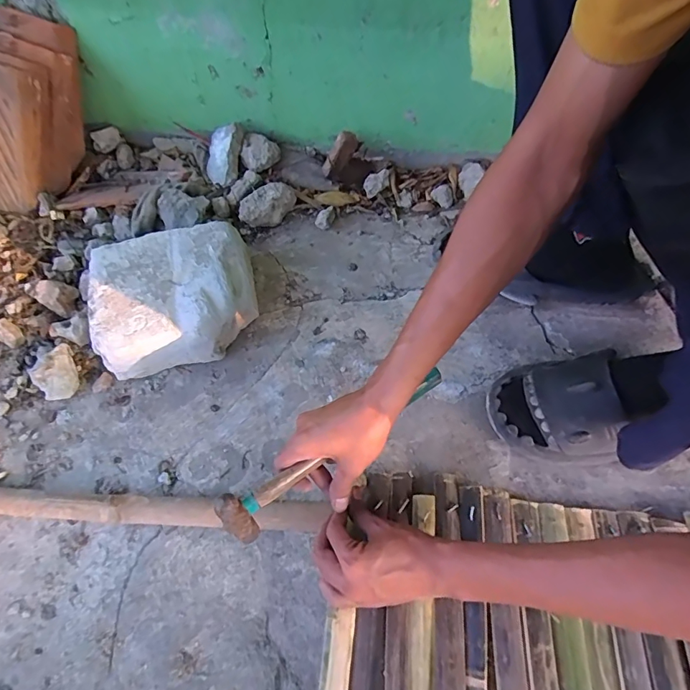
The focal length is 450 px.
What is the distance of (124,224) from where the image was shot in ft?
2.624

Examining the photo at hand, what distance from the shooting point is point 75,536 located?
1.911 feet

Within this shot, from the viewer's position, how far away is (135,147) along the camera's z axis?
36.82 inches

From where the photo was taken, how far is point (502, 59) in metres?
0.663

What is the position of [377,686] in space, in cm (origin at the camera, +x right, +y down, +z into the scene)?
(3.2, 33.5, 44.6)

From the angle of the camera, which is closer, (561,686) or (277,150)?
(561,686)

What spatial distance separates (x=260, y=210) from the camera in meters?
0.779

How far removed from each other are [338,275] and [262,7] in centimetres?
41.7

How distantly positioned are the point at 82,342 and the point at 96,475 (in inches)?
8.75

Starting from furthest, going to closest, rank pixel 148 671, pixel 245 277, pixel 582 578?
pixel 245 277, pixel 148 671, pixel 582 578

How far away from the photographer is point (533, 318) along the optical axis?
66.1cm

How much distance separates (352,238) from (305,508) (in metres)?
0.463

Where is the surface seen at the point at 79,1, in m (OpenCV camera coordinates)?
(-0.433, -0.562, 0.714)

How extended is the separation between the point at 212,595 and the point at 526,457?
410 mm

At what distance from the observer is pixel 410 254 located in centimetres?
75.9

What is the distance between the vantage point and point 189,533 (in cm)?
56.0

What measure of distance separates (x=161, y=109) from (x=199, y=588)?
2.725ft

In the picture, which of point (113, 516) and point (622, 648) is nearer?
point (622, 648)

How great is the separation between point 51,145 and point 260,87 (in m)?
0.392

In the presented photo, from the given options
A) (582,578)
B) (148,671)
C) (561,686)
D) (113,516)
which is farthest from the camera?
(113,516)

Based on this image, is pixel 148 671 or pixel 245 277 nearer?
pixel 148 671

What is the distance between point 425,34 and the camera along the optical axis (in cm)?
64.8

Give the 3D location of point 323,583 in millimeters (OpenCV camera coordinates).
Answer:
(-22, 251, 476)
